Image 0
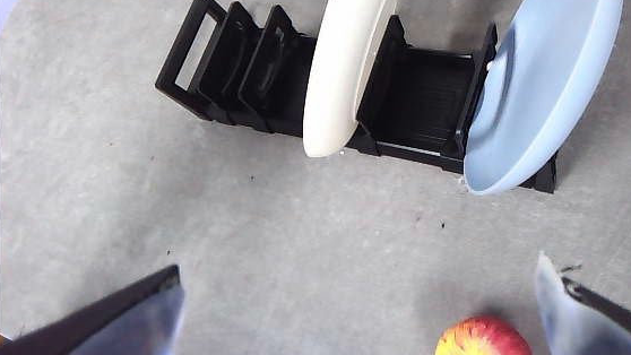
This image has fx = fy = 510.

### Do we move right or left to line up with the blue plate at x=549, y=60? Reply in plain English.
From the hand's current position, the blue plate at x=549, y=60 is to the right.

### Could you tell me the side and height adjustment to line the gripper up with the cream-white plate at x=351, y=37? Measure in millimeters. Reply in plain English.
For a straight-on approach to the cream-white plate at x=351, y=37, shift the end effector 9 millimetres to the left and 39 millimetres up.

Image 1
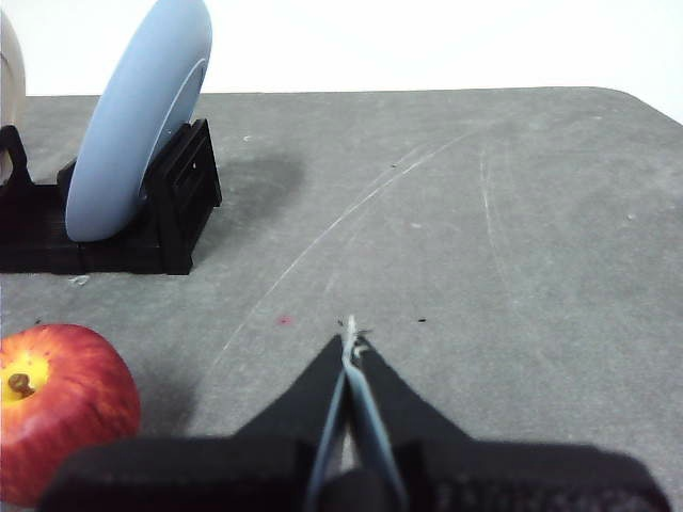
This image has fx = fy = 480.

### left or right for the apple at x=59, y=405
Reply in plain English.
Relative to my fingers, the apple at x=59, y=405 is on my left.

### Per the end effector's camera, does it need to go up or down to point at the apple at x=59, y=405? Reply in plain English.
For the jaws to point directly at the apple at x=59, y=405, the camera frame direction is down.

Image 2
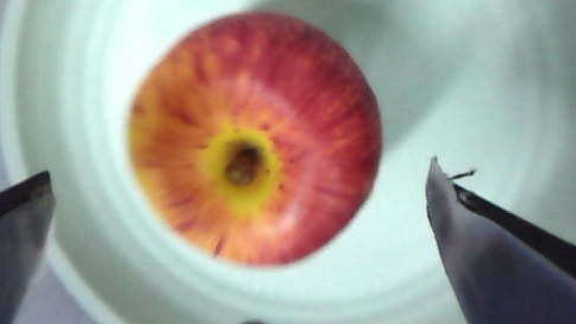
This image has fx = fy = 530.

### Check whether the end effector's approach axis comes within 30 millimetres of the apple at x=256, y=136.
yep

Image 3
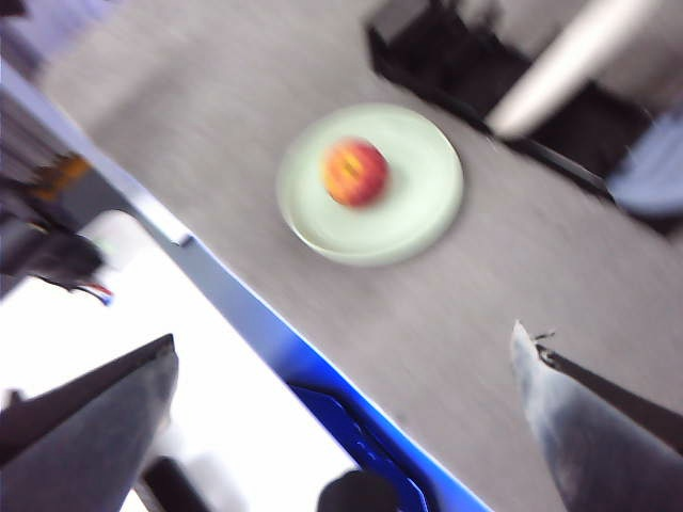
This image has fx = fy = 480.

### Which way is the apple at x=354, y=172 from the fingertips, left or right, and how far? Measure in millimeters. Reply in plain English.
The left-right offset of the apple at x=354, y=172 with respect to the end effector is 6 millimetres to the right.

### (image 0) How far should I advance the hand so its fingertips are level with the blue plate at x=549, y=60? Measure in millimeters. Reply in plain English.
Only counting the approach direction, the blue plate at x=549, y=60 is forward of the fingertip plane by 287 millimetres.

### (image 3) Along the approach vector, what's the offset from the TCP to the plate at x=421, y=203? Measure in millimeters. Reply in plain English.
Projected onto the approach axis, the distance from the fingertips to the plate at x=421, y=203 comes to 406 millimetres.

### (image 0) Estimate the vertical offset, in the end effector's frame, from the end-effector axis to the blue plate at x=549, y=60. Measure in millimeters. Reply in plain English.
In the gripper's frame, the blue plate at x=549, y=60's up/down displacement from the approach line is 17 millimetres up.

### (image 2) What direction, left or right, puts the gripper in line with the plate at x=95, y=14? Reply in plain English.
Relative to the gripper, the plate at x=95, y=14 is on the left.

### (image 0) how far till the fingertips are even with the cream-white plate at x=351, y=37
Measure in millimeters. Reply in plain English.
In the gripper's forward direction, the gap from the tips to the cream-white plate at x=351, y=37 measures 239 millimetres.

